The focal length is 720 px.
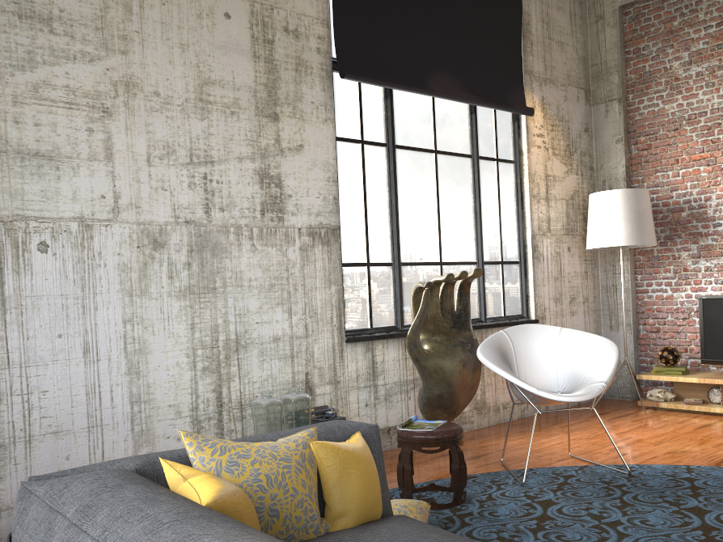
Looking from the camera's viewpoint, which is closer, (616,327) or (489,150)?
(489,150)

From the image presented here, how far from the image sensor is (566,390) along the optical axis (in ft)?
17.2

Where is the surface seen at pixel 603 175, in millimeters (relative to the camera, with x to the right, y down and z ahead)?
(2739, -1082, 8131)

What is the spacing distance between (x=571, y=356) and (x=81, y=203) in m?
3.56

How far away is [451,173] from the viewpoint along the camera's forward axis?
6.82 m

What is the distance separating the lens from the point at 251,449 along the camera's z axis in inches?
87.4

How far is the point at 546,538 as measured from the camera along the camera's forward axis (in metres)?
3.68

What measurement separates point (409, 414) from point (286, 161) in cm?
239

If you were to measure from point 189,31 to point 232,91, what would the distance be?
1.60 ft

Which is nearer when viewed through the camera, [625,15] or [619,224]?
[619,224]

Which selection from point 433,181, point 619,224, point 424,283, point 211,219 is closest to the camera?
point 211,219

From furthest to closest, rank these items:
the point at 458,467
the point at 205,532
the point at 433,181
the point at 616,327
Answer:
the point at 616,327
the point at 433,181
the point at 458,467
the point at 205,532

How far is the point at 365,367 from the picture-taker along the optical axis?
5864 mm

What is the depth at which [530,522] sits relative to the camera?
395cm

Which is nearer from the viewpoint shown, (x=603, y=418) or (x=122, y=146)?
(x=122, y=146)

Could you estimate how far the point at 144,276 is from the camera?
15.4 feet

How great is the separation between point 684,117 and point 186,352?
571 centimetres

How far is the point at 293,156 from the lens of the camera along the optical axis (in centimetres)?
552

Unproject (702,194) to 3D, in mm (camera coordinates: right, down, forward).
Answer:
(3511, -786, 7390)

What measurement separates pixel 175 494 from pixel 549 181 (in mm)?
6477

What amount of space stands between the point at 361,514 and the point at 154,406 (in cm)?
273

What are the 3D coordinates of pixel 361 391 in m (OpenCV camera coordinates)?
(0.00, 0.99, 5.81)

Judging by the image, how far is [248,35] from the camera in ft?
17.5
